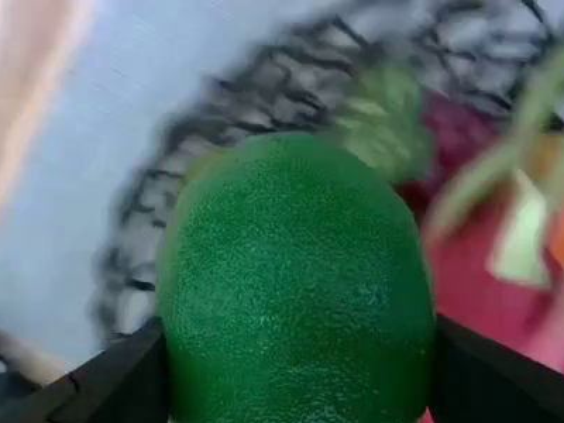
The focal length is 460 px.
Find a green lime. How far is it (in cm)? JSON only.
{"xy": [291, 302], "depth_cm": 8.5}
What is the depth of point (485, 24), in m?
0.263
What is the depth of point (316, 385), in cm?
8.5
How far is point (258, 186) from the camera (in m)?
0.091
